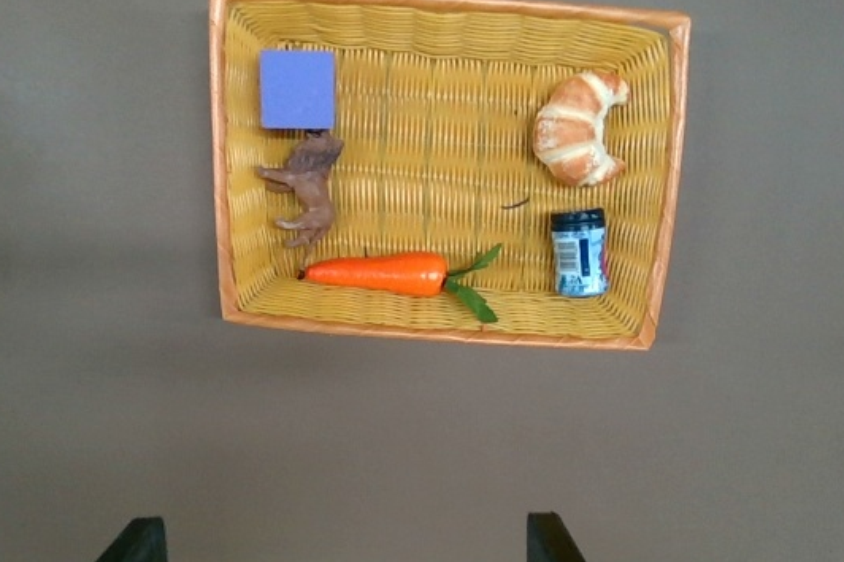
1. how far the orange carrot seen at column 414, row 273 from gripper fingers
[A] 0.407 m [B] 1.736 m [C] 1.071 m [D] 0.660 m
A
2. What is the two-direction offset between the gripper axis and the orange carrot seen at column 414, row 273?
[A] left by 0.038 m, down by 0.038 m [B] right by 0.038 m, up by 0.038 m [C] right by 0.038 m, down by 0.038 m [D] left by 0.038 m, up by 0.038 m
B
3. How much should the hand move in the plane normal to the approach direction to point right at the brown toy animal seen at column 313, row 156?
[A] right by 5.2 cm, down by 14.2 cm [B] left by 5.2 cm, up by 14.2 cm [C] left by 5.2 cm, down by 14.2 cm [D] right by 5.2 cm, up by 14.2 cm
B
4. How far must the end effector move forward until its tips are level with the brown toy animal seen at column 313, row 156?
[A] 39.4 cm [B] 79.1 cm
A
